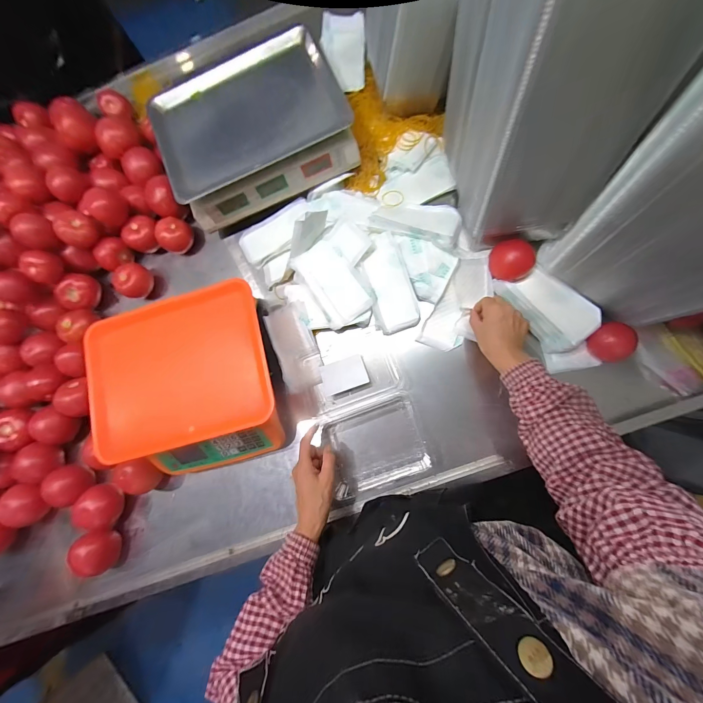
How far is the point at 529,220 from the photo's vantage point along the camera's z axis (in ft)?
1.54

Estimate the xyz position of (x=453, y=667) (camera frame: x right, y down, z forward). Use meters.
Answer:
(0.059, 0.183, 0.176)

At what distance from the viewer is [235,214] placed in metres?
0.59

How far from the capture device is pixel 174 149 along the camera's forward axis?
1.840 ft

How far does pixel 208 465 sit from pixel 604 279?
0.69 metres

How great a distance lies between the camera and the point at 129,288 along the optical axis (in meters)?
0.59

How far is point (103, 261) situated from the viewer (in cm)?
60.3

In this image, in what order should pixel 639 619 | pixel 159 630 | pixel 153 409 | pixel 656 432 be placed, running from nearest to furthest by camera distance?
pixel 639 619, pixel 153 409, pixel 656 432, pixel 159 630

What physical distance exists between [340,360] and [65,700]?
1.70 m

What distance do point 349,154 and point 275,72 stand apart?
204mm

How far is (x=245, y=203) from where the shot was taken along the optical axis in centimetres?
58.2

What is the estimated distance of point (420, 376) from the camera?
546 mm

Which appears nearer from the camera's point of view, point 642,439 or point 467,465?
point 467,465

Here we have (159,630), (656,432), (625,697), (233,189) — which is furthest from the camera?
(159,630)

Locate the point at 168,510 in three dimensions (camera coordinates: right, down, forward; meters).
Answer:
(-0.340, 0.296, 0.567)

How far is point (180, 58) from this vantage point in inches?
30.04

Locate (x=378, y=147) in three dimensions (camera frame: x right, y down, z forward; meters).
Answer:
(0.053, -0.403, 0.602)

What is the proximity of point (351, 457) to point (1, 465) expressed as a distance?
2.123 ft

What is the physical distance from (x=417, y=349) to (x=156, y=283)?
55.7cm

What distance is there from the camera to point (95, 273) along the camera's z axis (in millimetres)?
665

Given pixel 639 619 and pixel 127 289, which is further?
pixel 127 289

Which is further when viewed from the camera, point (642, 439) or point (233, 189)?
point (642, 439)

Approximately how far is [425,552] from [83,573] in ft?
2.06
